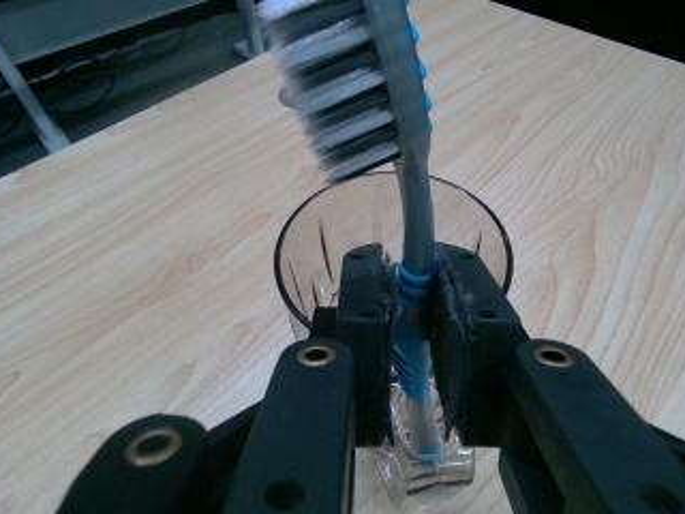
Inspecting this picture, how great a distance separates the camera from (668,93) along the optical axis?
1.199ft

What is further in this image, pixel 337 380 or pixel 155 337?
pixel 155 337

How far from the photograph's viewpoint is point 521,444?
0.226ft

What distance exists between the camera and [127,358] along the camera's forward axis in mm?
249

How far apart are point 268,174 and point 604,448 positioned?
1.005 ft

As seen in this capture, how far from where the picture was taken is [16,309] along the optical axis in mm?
274

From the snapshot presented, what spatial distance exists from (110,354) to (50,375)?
30mm

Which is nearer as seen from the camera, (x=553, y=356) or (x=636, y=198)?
(x=553, y=356)

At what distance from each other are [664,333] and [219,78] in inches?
15.41

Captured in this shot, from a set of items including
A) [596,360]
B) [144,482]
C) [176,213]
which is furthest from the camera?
[176,213]

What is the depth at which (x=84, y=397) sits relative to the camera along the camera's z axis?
0.237m

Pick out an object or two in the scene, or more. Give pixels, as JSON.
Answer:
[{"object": "clear ribbed glass", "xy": [315, 251]}, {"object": "grey toothbrush", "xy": [418, 193]}]

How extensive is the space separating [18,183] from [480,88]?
365 millimetres

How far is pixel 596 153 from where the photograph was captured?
324 mm

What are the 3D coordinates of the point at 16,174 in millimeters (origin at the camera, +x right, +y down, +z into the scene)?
(-242, -61, 354)

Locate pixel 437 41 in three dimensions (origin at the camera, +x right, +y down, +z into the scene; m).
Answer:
(0.092, -0.206, 0.440)

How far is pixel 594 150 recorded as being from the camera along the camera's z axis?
32.6 centimetres

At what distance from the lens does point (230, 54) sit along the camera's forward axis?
1.796 m
